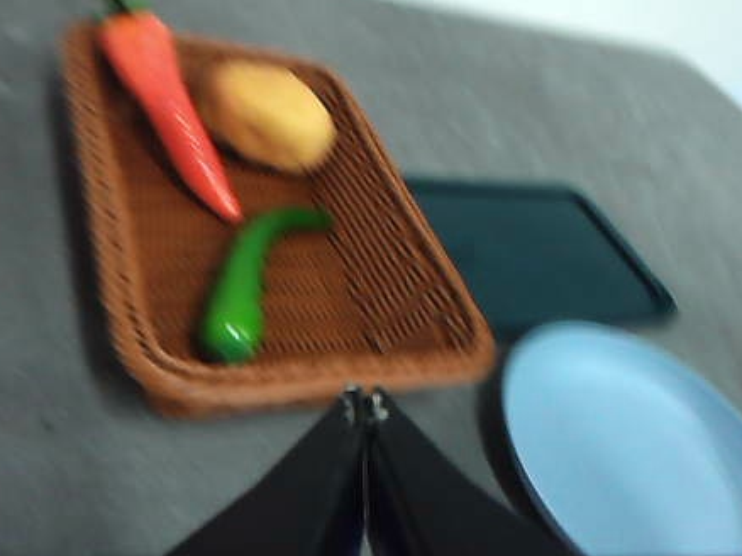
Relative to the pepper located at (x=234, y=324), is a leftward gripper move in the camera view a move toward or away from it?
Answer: Toward
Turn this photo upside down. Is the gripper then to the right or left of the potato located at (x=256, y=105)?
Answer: Left
